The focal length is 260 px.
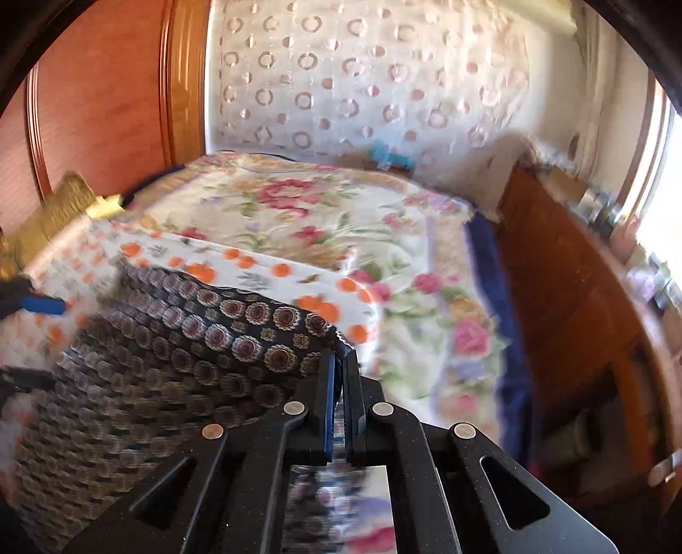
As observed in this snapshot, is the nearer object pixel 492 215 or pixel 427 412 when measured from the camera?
pixel 427 412

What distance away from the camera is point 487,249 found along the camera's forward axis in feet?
2.821

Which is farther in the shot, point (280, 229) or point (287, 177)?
point (287, 177)

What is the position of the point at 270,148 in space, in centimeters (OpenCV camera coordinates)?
(-54.8, -107.9, 178.5)

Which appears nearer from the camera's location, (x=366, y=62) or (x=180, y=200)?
(x=180, y=200)

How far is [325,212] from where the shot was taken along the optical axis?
85.4 cm

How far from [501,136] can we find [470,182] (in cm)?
42.3

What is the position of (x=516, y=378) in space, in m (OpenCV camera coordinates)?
(0.390, 0.201, 0.467)

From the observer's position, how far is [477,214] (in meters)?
1.065

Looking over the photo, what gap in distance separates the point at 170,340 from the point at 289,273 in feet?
0.434

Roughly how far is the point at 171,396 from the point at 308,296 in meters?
0.154

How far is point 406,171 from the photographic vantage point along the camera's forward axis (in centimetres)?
155.2

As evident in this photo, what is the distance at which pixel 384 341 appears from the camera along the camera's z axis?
0.511 metres

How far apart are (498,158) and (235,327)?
1.908m

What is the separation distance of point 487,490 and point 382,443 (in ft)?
0.110

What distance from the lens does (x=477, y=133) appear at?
4.403ft

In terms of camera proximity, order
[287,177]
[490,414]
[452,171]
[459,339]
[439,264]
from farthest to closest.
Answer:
[452,171], [287,177], [439,264], [459,339], [490,414]

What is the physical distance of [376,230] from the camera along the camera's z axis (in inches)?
32.03

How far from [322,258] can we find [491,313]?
47.1 centimetres

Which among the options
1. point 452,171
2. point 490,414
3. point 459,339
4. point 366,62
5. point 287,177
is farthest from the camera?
point 452,171

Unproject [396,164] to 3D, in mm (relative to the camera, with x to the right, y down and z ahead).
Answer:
(363, -807, 1568)

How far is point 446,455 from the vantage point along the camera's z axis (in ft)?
0.197

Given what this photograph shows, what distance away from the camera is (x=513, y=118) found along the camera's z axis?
3.879 feet
